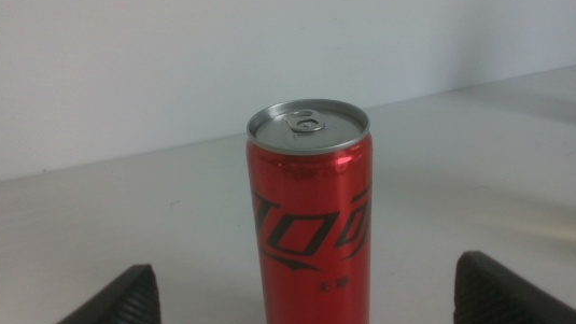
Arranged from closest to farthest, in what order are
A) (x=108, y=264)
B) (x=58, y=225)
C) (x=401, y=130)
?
(x=108, y=264), (x=58, y=225), (x=401, y=130)

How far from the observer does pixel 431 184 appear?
43.9cm

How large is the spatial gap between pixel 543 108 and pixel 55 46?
52.5 cm

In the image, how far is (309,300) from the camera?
9.03 inches

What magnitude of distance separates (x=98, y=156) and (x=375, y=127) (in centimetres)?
30.7

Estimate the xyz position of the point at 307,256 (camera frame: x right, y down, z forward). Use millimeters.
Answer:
(9, 42, 216)

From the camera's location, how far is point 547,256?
34.3cm

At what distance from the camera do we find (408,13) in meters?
0.559

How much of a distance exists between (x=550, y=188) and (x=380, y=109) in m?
0.234

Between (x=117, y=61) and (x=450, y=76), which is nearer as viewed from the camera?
(x=117, y=61)

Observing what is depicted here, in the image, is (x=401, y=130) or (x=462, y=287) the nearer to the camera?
(x=462, y=287)

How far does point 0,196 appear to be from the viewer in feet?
1.589

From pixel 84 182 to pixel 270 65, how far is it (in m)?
0.230

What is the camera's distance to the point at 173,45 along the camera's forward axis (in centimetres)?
50.0

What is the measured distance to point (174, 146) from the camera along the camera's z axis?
0.554 metres

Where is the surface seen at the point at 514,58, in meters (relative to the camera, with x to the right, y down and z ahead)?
(0.296, -0.135, 0.636)

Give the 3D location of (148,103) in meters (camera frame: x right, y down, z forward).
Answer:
(-0.148, -0.061, 0.521)

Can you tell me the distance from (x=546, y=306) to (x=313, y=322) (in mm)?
162

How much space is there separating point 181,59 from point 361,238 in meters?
0.348

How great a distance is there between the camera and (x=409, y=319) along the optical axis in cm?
30.1

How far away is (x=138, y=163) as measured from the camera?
52.8 cm

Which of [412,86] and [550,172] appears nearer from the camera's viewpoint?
[550,172]

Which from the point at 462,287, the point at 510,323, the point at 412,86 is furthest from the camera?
the point at 412,86
